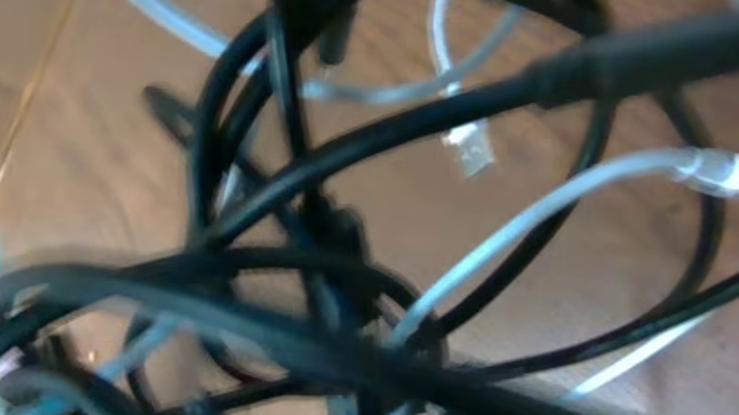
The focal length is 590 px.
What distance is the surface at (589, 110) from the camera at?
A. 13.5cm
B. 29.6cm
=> B. 29.6cm
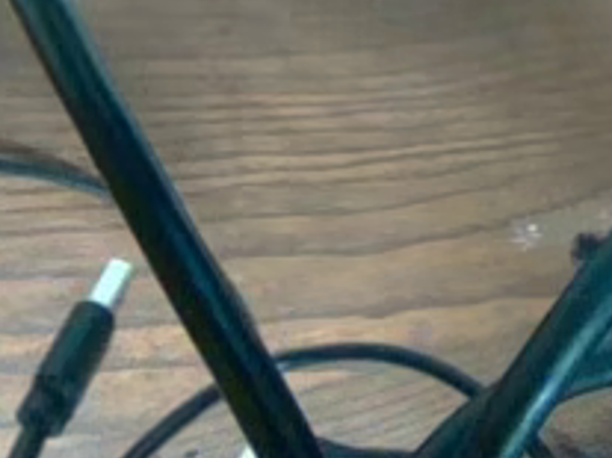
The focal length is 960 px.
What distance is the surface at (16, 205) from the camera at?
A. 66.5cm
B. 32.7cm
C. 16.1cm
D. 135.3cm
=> B. 32.7cm
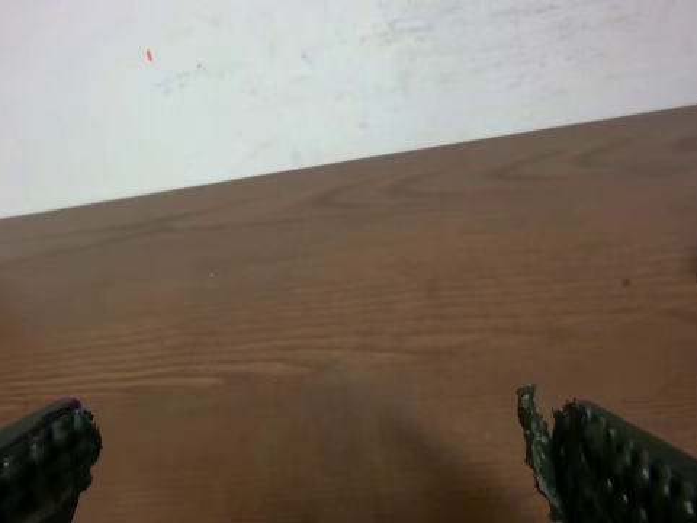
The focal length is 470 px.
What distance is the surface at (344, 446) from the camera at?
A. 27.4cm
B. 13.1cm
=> A. 27.4cm
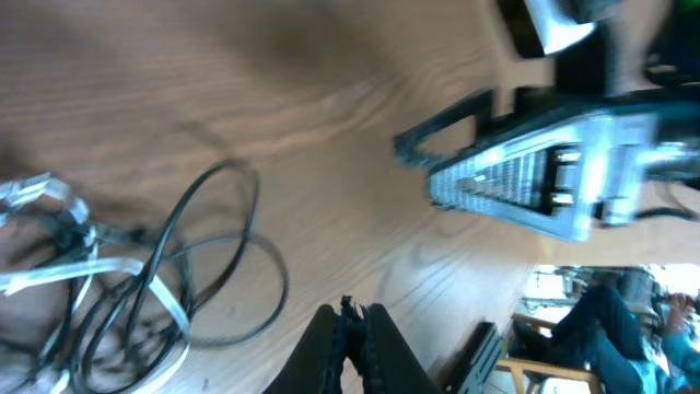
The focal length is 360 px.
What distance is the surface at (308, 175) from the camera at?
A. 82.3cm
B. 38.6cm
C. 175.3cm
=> B. 38.6cm
